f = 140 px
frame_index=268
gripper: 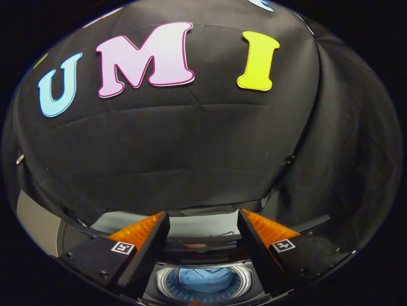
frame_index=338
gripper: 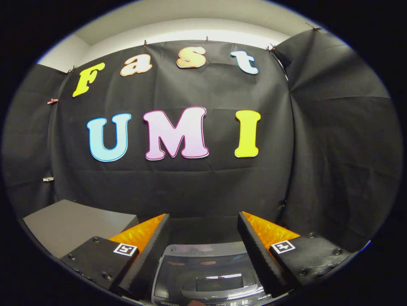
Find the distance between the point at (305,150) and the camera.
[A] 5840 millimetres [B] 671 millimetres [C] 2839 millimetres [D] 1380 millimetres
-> B
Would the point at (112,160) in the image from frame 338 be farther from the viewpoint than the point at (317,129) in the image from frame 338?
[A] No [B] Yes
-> B
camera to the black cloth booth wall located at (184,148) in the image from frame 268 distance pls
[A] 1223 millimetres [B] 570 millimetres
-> B
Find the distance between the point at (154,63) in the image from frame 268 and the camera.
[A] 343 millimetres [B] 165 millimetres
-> A
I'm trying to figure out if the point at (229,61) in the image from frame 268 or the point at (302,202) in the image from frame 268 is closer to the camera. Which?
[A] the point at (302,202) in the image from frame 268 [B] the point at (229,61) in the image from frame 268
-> B
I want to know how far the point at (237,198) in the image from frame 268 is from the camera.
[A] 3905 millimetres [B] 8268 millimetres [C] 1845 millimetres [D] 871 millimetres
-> D
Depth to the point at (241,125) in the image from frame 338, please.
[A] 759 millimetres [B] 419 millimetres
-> A
